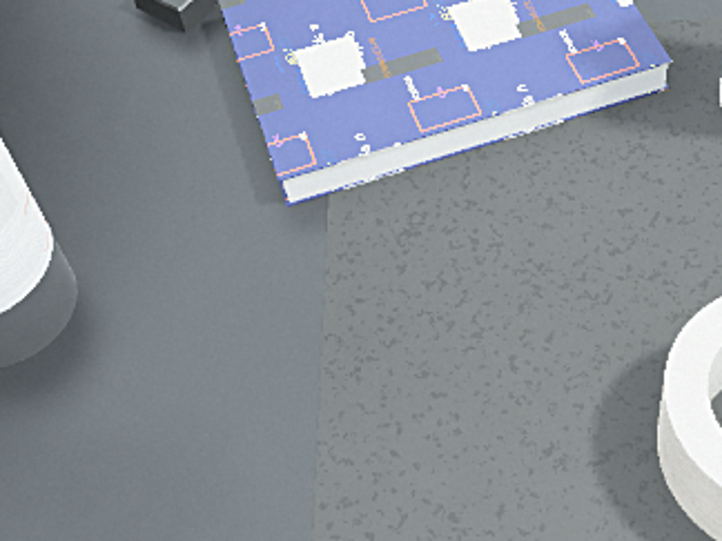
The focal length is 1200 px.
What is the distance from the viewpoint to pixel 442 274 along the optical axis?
61.1 cm

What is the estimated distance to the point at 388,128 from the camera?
64.4 cm

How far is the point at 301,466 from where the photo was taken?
56.0 centimetres

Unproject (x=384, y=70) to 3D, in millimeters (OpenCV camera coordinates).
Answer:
(13, -112, 670)

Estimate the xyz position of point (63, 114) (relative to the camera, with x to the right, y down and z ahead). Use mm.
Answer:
(-172, -91, 713)

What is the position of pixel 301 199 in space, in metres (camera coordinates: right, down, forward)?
(-0.031, -0.039, 0.651)

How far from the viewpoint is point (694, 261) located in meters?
0.595

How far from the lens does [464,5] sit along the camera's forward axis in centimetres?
69.3

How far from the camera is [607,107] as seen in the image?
0.662 m

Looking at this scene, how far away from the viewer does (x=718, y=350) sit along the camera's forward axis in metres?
0.511

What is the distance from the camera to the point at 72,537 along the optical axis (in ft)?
1.820

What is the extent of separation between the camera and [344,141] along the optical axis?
2.108ft
